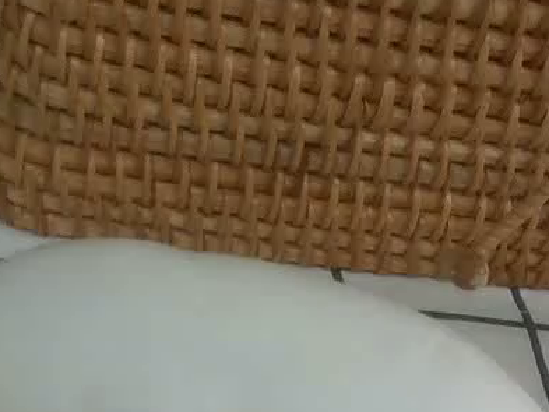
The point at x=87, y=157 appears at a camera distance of 27.3 centimeters.
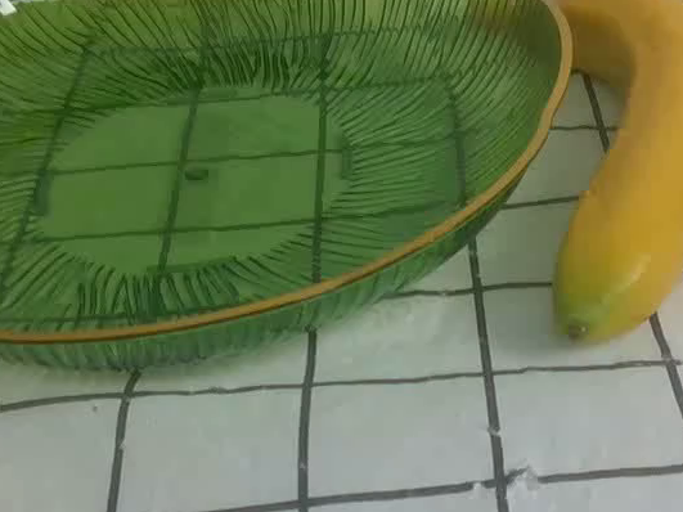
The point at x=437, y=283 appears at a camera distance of 34.3 centimeters.
